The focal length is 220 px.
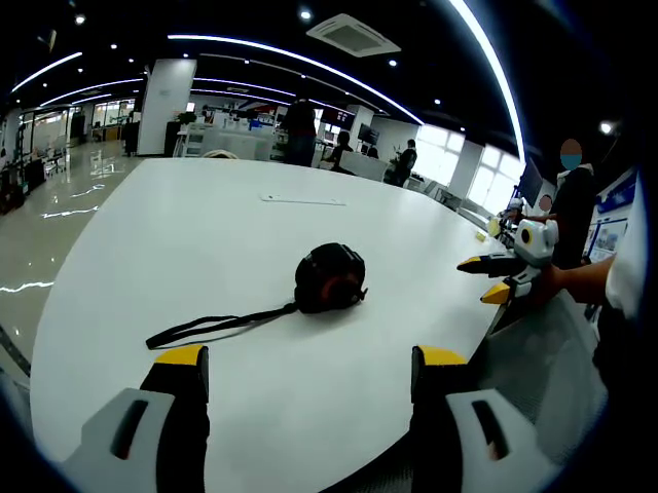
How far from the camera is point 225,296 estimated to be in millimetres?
252

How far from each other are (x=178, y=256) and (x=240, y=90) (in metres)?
7.316

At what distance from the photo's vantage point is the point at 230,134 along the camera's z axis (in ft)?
3.592

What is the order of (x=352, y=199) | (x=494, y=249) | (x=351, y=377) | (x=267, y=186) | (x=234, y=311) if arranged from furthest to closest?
(x=494, y=249)
(x=352, y=199)
(x=267, y=186)
(x=234, y=311)
(x=351, y=377)

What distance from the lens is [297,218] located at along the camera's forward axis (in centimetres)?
51.9

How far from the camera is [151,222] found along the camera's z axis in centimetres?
33.0

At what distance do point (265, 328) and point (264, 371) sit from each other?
0.184ft

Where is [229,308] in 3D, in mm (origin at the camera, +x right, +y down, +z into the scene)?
(-108, 69, 237)

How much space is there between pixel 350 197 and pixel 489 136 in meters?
6.186

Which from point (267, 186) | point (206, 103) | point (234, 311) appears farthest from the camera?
point (206, 103)

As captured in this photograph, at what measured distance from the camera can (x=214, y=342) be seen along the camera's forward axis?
192 mm

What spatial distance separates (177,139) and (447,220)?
3534mm

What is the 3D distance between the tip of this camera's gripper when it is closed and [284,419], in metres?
0.100

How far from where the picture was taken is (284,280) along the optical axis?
12.28 inches

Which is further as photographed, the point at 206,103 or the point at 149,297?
the point at 206,103

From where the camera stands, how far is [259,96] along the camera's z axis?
5.399m

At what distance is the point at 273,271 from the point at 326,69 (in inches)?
221.73

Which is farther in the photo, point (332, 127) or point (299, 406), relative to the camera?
point (332, 127)

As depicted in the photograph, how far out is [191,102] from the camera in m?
4.564

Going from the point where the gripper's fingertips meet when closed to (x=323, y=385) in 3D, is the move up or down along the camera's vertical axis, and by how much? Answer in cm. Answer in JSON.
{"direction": "down", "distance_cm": 7.5}

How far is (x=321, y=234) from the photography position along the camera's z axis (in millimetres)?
476

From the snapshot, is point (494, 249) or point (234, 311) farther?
point (494, 249)

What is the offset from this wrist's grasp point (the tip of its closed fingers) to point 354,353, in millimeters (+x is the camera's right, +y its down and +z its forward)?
(35, 61, 114)

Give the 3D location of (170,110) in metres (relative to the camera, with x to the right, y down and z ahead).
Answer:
(-3.317, -3.106, 3.147)

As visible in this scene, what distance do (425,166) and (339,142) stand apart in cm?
385.0

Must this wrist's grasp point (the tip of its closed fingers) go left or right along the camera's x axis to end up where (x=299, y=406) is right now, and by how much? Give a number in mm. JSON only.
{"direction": "left", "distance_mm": 23}

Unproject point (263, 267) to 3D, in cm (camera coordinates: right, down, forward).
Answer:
(-8.7, 2.5, 32.3)
